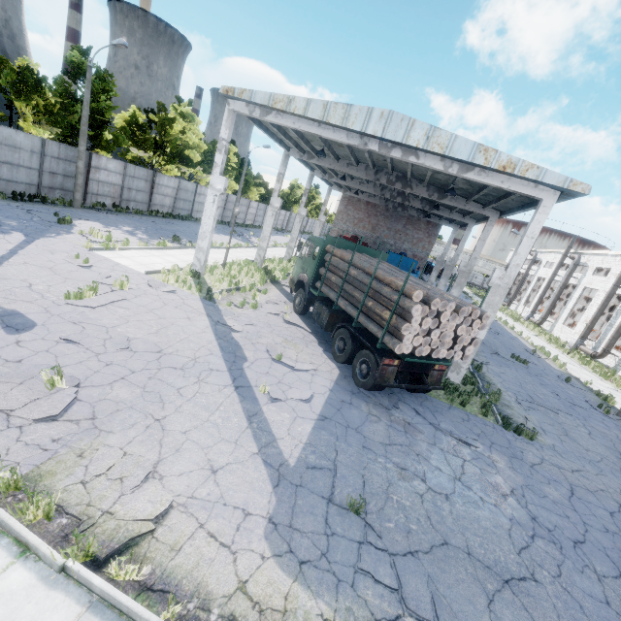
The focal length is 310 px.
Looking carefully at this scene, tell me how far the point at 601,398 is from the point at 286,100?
22986 mm

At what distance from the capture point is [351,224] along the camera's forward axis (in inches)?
1303

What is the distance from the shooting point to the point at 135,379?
6.91 metres

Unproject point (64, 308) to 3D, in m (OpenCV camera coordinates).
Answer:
(-6.93, -0.07, 8.75)

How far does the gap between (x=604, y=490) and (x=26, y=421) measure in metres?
14.0

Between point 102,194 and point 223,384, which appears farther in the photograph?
point 102,194

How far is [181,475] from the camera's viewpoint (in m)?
5.09

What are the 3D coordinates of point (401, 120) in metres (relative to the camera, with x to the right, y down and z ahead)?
(3.33, -6.95, 11.38)

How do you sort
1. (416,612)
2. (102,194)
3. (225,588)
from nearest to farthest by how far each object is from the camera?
(225,588) < (416,612) < (102,194)

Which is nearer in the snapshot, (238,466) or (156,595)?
(156,595)

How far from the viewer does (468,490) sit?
7.00 metres

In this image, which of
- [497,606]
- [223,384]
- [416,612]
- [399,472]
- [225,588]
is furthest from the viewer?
[223,384]

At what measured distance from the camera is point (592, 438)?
1220 cm

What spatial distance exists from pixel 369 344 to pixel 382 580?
5.94m

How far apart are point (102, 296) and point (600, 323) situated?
254ft

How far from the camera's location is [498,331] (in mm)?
29078

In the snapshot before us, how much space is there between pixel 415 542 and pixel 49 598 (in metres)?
5.09

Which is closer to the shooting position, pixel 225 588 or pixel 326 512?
pixel 225 588

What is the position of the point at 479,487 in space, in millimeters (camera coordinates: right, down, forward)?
(3939, 4119, 7223)

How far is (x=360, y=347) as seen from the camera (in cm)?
1073

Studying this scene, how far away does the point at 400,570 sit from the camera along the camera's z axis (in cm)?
475

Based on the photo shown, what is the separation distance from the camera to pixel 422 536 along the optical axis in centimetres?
549

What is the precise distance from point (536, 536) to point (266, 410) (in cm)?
617
